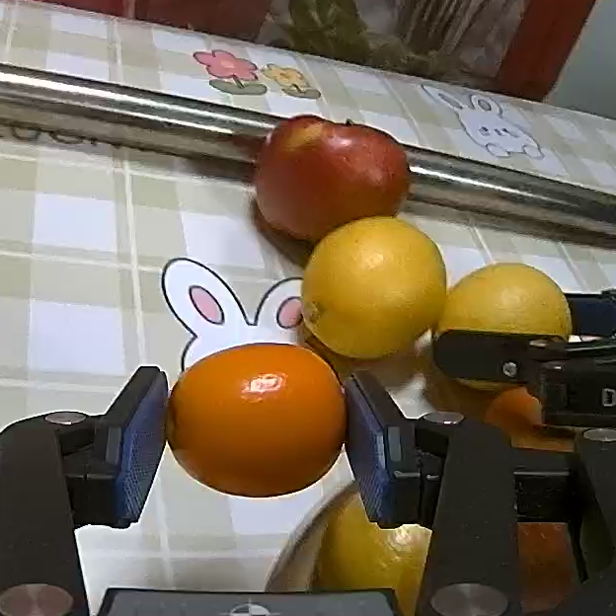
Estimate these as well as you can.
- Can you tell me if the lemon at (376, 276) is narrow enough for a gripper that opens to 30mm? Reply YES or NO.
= NO
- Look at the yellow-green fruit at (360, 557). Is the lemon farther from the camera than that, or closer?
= farther
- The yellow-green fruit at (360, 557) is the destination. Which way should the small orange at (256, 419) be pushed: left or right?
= right
